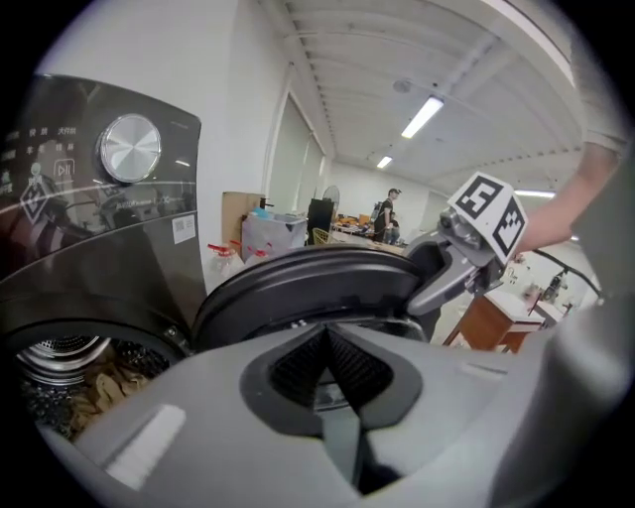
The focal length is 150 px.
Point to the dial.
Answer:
(128, 146)

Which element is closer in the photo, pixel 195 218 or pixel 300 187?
pixel 195 218

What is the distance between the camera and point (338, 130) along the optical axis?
2.838 metres

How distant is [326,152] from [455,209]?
15.425 ft

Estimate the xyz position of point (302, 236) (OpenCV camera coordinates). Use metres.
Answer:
(-0.188, -0.161, 1.493)

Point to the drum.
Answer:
[61,376]

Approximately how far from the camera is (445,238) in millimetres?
168

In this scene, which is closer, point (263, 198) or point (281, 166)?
point (263, 198)

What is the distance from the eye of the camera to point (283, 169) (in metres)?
2.044

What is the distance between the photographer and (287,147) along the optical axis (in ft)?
6.314

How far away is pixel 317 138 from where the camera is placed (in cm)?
287.9

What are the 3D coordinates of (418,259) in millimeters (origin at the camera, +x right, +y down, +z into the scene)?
(152, 11, 209)

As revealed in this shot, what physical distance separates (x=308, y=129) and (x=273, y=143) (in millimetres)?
1683

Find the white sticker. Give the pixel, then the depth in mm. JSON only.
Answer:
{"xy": [185, 228], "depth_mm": 152}

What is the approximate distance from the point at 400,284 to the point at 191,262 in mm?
270

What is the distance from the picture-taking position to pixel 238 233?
1229 millimetres

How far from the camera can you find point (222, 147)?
79.1 centimetres

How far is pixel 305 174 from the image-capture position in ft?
10.078

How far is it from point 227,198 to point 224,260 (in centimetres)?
59.2

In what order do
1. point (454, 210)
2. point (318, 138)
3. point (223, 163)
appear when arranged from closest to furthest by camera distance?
point (454, 210) → point (223, 163) → point (318, 138)
